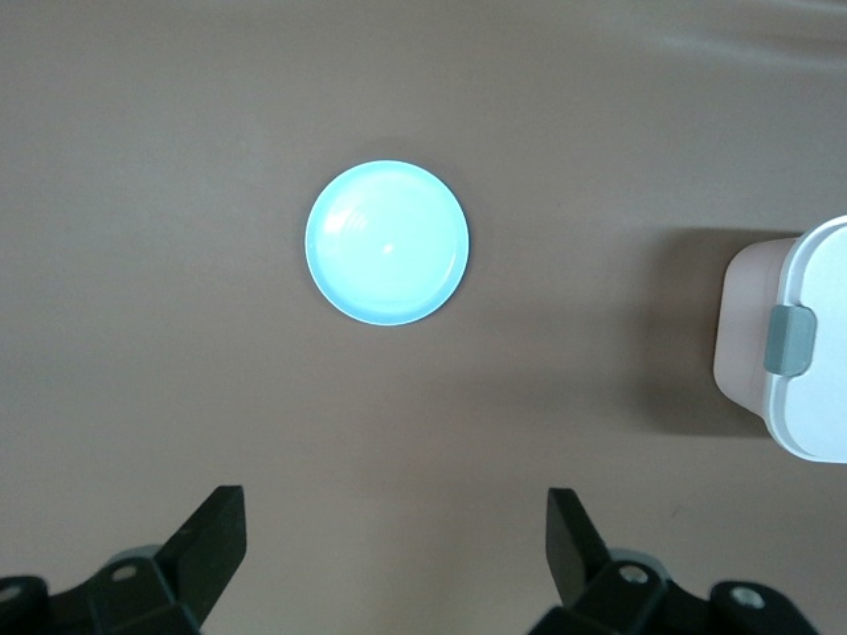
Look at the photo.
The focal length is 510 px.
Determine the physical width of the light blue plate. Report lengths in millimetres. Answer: 183 mm
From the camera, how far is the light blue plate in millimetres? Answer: 590 mm
